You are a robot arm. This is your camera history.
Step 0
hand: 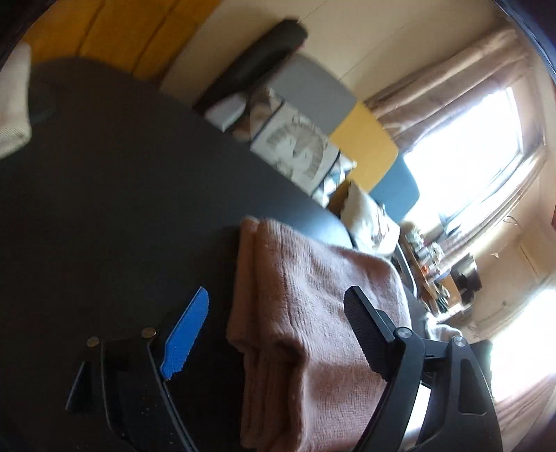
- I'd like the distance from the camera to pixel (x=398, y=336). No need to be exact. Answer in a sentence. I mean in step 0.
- Pixel (x=398, y=336) sits about 7 centimetres away.
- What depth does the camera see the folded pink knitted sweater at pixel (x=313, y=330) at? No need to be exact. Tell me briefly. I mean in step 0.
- 14 centimetres or so.
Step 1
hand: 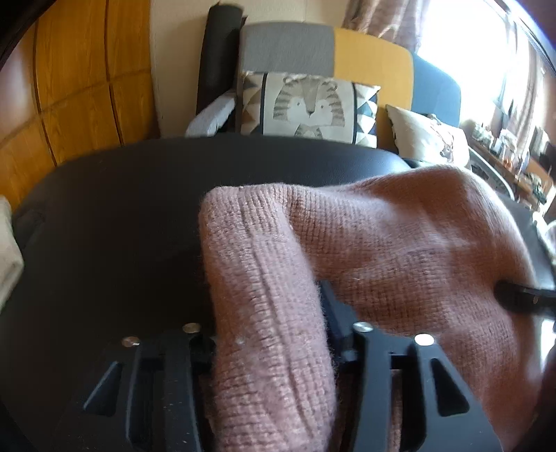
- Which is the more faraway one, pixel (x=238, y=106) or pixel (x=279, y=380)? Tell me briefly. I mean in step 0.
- Pixel (x=238, y=106), I'd say.
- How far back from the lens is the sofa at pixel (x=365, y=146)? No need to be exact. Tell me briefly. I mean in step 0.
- 91 centimetres, roughly.
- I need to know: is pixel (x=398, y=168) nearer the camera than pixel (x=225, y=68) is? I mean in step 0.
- No
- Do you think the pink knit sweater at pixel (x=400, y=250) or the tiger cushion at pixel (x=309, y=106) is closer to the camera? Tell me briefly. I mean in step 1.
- The pink knit sweater, by the look of it.
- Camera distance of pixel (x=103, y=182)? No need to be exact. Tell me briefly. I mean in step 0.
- Around 15 centimetres.
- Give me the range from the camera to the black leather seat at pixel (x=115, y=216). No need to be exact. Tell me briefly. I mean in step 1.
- Roughly 20 centimetres from the viewpoint.
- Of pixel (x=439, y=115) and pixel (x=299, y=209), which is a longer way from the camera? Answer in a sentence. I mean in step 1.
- Pixel (x=439, y=115) is further.
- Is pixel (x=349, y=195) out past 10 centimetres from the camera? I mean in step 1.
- Yes
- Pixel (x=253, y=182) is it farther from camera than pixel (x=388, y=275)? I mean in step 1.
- Yes
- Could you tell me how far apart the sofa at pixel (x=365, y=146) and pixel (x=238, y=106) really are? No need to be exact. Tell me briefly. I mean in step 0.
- Looks like 63 centimetres.
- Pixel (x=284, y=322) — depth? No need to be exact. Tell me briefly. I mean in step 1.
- About 7 centimetres.
